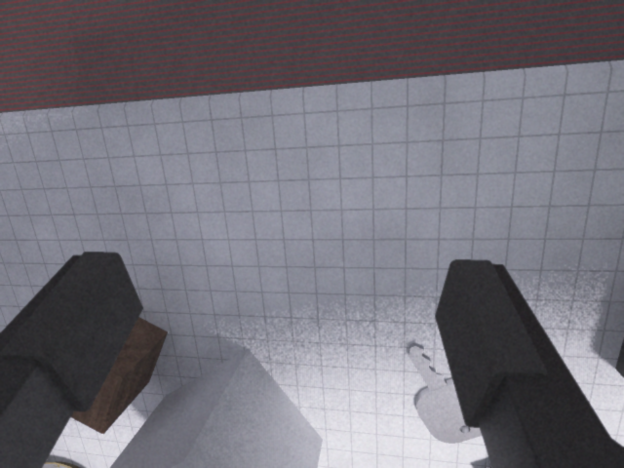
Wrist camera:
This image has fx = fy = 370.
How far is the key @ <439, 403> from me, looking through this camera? About 14.7 cm.
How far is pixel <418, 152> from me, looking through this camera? About 12.2 cm.
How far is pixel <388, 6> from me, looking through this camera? About 63.0 cm.
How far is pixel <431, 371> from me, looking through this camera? About 14.4 cm.
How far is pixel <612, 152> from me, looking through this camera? About 11.2 cm.
